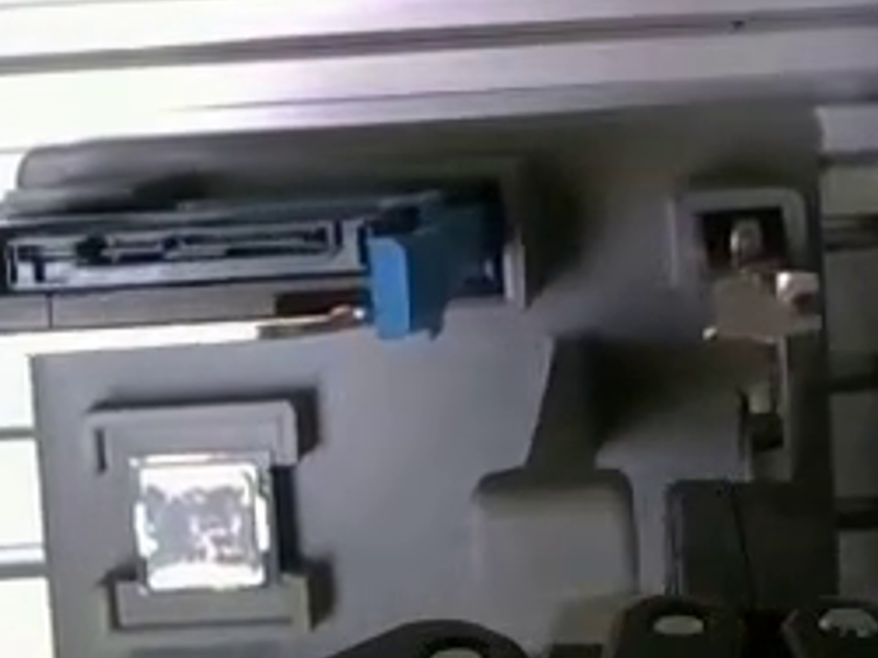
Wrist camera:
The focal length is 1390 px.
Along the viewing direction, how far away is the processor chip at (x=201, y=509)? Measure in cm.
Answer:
The camera is separated from the processor chip at (x=201, y=509) by 36.2 centimeters.
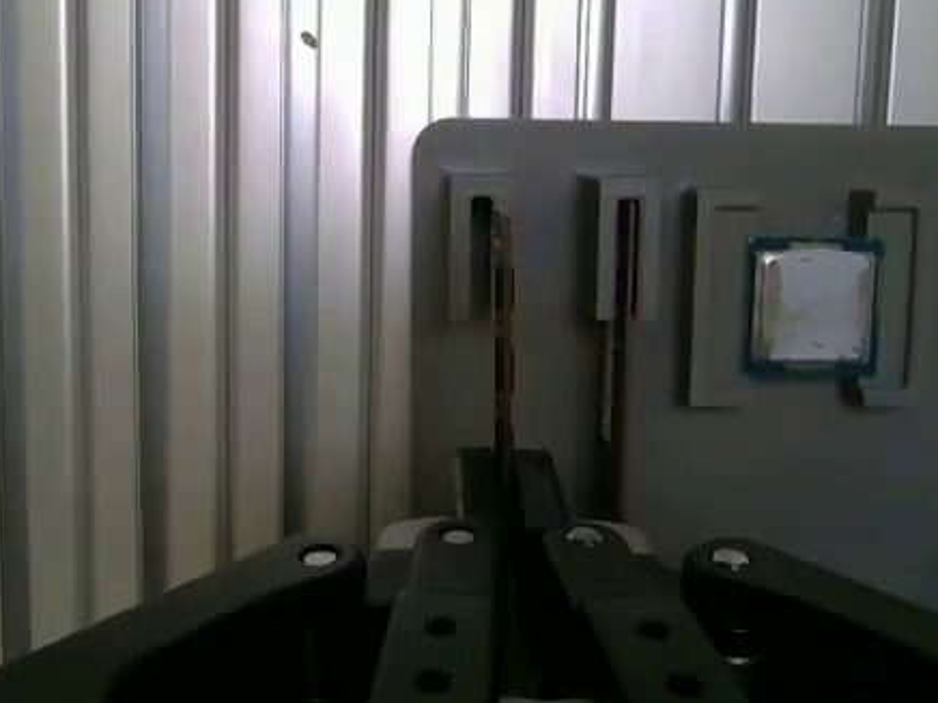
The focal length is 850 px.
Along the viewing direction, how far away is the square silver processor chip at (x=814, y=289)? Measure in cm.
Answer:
The camera is separated from the square silver processor chip at (x=814, y=289) by 21.8 centimeters.
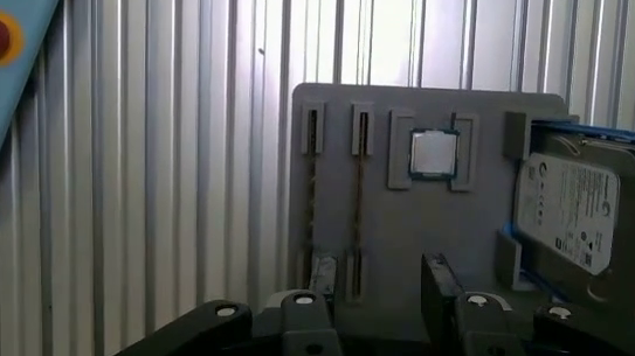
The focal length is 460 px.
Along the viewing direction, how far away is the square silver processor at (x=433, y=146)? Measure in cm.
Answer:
The camera is separated from the square silver processor at (x=433, y=146) by 33.6 centimeters.
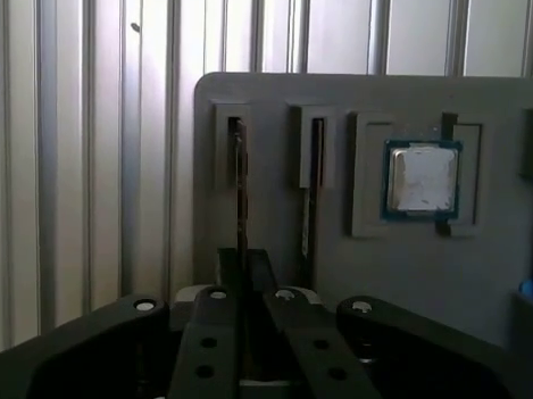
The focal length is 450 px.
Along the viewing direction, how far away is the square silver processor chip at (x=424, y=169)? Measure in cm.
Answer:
The camera is separated from the square silver processor chip at (x=424, y=169) by 20.1 centimeters.
